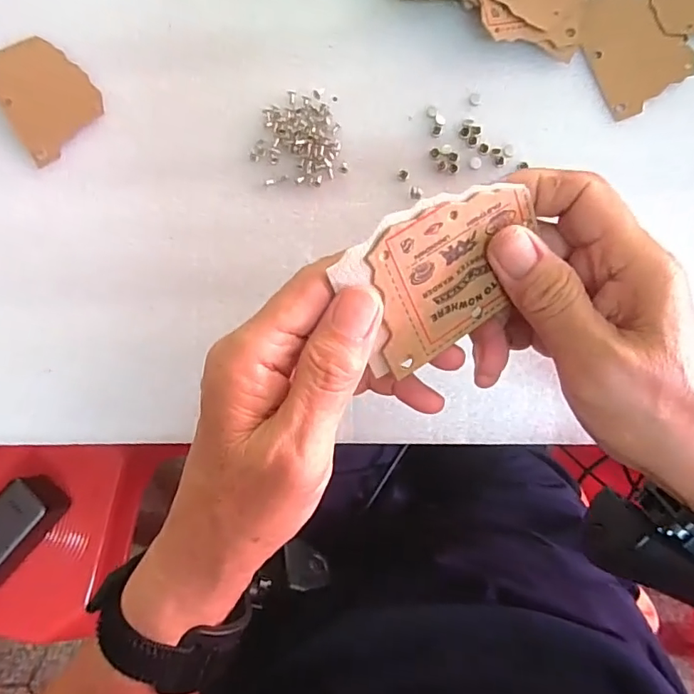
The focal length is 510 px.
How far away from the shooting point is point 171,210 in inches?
12.27

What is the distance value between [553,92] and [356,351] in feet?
0.767

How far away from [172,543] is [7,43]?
1.091 feet

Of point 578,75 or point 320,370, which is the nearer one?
point 320,370

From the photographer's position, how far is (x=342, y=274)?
18.0 cm

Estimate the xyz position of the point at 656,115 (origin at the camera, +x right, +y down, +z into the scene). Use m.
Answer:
(0.183, -0.137, 0.299)

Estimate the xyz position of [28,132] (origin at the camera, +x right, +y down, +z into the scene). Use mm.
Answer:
(-195, -132, 311)

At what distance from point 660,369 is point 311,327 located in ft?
0.397

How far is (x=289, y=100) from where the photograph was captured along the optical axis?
31.2cm

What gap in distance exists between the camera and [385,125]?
30.7 cm

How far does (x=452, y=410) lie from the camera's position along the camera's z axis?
0.287 m

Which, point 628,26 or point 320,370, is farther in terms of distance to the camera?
point 628,26

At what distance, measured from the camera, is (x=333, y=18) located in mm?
317

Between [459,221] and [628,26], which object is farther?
[628,26]

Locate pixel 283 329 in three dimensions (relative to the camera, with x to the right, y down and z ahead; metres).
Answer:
(-0.022, -0.006, 0.178)

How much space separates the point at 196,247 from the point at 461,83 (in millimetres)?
188

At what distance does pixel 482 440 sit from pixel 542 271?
0.126 m

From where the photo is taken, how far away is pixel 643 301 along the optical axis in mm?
178

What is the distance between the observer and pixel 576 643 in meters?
0.287

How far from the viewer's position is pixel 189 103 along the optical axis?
318 mm

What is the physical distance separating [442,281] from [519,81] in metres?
0.186
